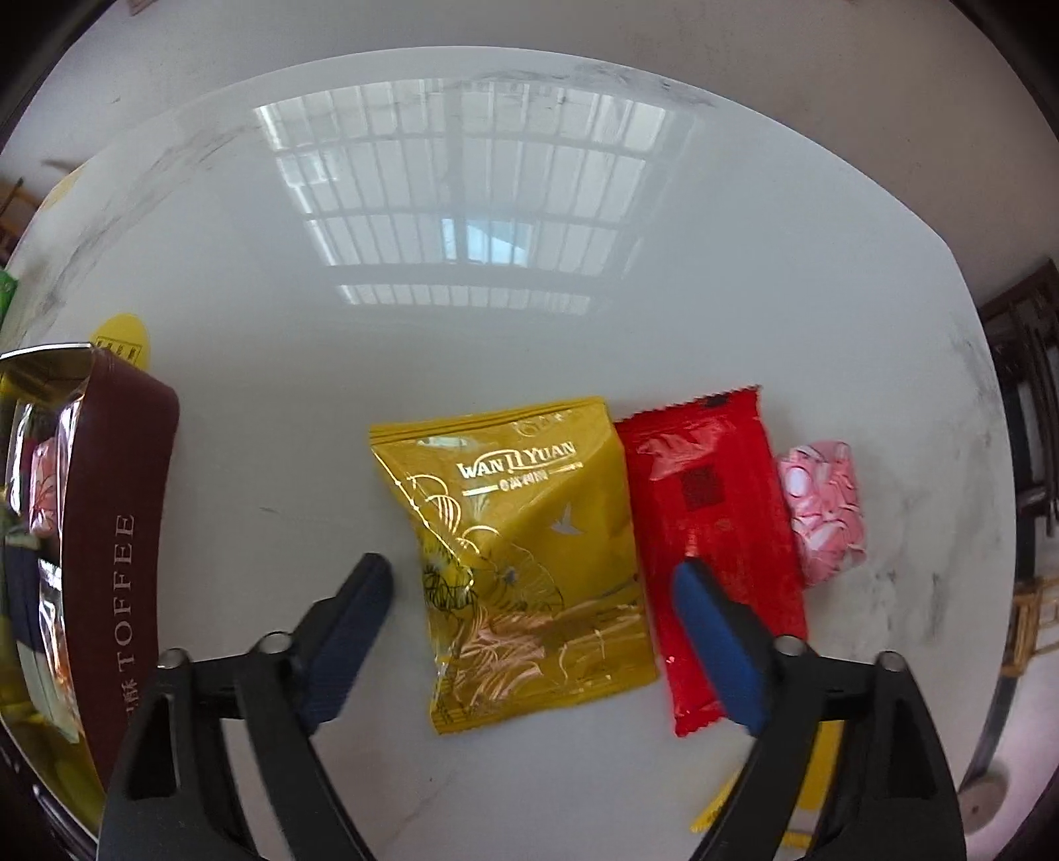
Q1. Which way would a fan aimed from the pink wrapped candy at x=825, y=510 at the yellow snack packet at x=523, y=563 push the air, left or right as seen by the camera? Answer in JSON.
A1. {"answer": "left"}

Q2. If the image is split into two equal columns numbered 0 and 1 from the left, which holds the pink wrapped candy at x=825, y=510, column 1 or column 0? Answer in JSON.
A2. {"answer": "column 1"}

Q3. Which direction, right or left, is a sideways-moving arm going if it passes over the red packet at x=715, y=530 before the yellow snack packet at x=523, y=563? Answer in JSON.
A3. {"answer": "left"}

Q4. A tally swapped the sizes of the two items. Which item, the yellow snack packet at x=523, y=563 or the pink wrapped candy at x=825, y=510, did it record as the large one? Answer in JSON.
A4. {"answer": "the pink wrapped candy"}

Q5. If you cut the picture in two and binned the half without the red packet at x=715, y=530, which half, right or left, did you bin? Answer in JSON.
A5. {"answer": "left"}

